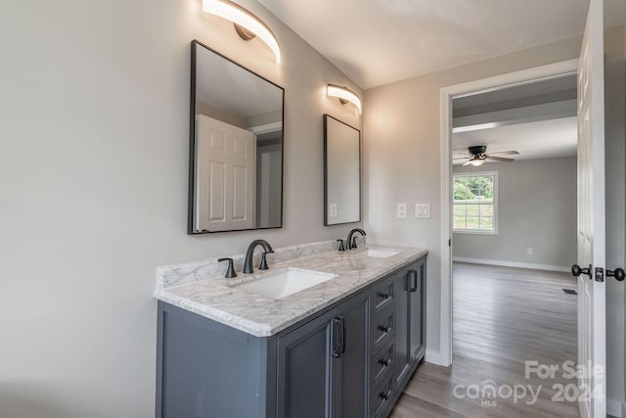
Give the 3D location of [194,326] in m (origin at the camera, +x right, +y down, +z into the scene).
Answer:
(-0.42, 0.41, 1.04)

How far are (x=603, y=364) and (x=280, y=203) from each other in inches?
64.4

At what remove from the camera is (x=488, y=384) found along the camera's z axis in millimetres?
2033

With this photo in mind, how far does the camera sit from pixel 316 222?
209cm

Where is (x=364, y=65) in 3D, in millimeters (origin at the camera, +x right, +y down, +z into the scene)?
(397, -1111, 2275)

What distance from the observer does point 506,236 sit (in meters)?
6.23

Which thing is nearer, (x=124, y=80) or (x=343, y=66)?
(x=124, y=80)

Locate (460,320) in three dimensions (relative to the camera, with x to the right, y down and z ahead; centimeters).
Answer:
(160, 121, 320)

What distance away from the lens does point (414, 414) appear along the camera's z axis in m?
1.72

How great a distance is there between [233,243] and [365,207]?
59.5 inches

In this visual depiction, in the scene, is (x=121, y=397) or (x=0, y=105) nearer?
(x=0, y=105)

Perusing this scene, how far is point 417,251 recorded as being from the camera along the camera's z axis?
7.38ft

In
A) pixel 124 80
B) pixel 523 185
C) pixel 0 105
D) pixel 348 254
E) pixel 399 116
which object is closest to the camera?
pixel 0 105

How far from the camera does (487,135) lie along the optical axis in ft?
13.9

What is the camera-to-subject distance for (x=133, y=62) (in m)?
1.10

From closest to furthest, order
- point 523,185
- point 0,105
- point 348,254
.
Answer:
1. point 0,105
2. point 348,254
3. point 523,185

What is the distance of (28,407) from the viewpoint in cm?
88

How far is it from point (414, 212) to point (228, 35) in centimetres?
184

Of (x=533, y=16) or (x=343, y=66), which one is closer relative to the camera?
(x=533, y=16)

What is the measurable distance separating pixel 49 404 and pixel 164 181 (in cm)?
80

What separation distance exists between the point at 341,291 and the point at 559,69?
208cm

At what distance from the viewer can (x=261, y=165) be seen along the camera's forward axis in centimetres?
161

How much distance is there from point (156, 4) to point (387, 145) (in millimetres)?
1923
